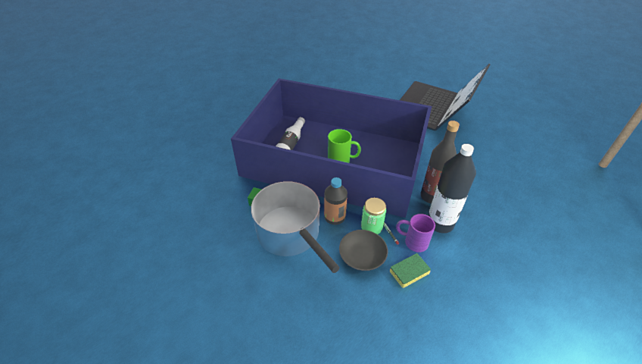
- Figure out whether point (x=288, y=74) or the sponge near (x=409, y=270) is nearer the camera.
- the sponge near (x=409, y=270)
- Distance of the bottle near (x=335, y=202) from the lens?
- around 114 cm
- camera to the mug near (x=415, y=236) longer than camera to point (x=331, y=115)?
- no
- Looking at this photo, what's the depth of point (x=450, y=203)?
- around 109 cm
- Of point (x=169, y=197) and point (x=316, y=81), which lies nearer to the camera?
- point (x=169, y=197)
